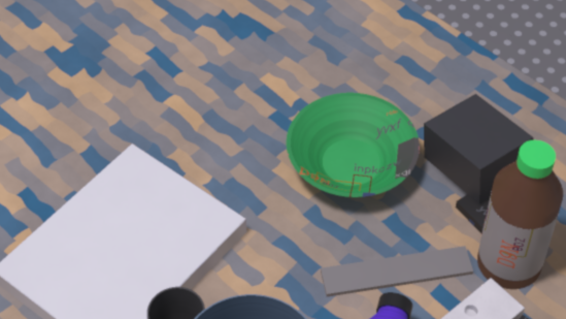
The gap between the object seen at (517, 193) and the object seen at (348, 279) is 0.7cm.
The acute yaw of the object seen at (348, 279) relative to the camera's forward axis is 80 deg.
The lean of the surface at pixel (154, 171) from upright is 90 deg.
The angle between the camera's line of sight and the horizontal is 52 deg.
